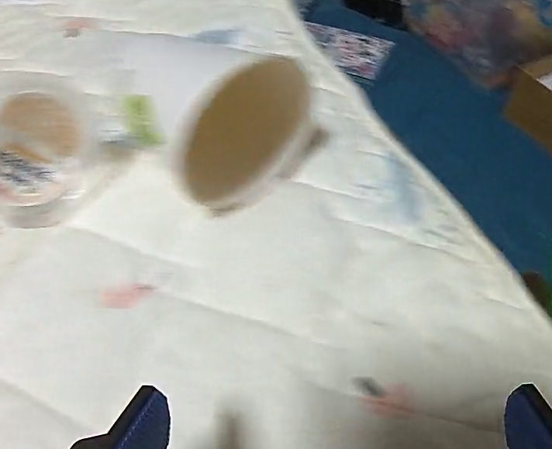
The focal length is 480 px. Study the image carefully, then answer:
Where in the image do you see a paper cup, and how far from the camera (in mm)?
(246,139), 206 mm

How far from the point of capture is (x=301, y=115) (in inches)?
8.72

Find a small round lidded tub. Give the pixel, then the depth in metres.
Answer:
(28, 154), 0.206 metres

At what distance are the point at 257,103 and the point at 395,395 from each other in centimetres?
12.8

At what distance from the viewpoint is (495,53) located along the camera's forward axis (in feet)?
2.57

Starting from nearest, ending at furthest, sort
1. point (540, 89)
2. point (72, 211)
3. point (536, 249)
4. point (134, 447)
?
1. point (134, 447)
2. point (72, 211)
3. point (536, 249)
4. point (540, 89)

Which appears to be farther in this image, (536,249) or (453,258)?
(536,249)

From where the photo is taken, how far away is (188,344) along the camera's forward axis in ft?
0.57

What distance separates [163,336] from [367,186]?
117 mm

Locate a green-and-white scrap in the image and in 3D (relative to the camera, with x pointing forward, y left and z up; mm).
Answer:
(133, 119), at (200, 63, 46)

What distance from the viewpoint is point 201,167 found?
0.618ft

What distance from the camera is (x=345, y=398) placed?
0.522 ft

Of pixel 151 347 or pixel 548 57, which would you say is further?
pixel 548 57

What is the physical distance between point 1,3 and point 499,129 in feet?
2.49

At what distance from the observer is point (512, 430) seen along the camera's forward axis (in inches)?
3.82

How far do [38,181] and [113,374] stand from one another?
0.11 meters

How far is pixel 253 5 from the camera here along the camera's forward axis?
13.33 inches

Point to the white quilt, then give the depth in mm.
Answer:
[24, 356], 167 mm

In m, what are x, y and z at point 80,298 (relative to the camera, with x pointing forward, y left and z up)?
(0.185, 0.082, -0.029)

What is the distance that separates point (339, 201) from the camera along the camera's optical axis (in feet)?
0.72

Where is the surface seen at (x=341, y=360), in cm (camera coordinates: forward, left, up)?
(16.9, -2.4, -5.0)
